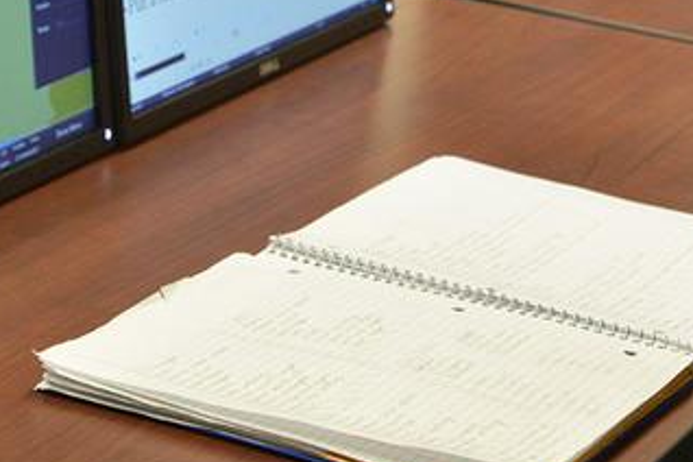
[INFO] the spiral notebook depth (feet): 6.1
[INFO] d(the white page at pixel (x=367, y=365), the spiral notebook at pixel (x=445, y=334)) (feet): 0.2
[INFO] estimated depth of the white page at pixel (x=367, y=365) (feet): 6.0
